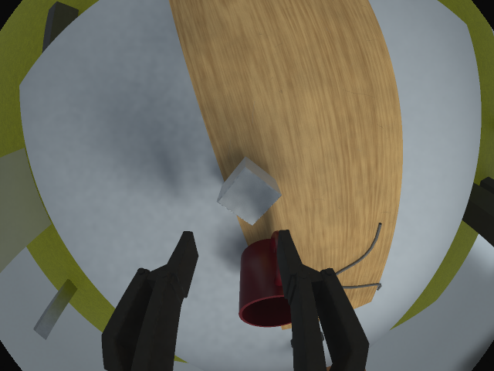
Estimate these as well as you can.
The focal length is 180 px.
closer to fingertips, the block vs the point at (x=282, y=158) = the block
distance, fingertips to the mug = 5.4 cm
nearer to end effector the point at (x=300, y=102) vs the point at (x=273, y=60) = the point at (x=300, y=102)
